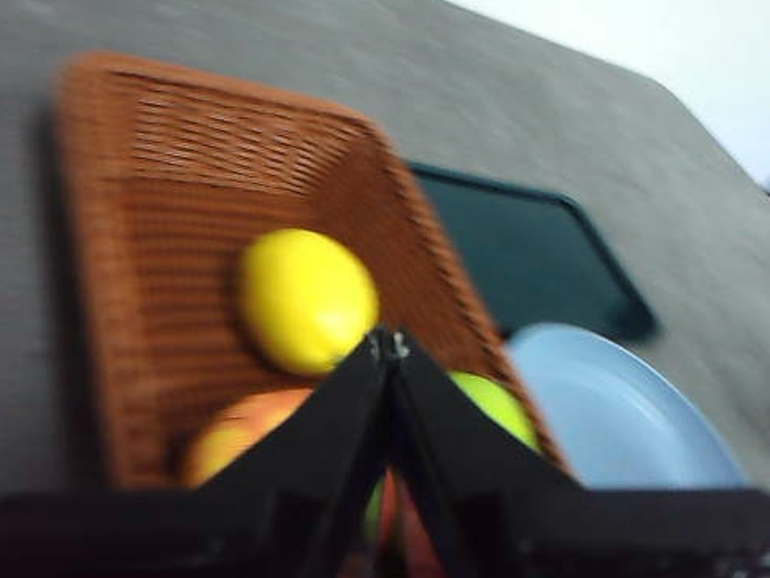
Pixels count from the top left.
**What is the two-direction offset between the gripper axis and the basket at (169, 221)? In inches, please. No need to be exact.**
You'd move 4 in to the left and 3 in down.

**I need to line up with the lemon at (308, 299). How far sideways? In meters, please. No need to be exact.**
That's 0.04 m to the left.

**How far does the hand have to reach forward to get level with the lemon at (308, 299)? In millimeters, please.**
About 170 mm along the axis.

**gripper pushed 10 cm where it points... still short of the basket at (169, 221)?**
yes

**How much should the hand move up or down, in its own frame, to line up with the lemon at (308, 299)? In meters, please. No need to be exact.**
For the arm to point straight at the lemon at (308, 299), its up/down shift in the gripper frame is 0.08 m down.

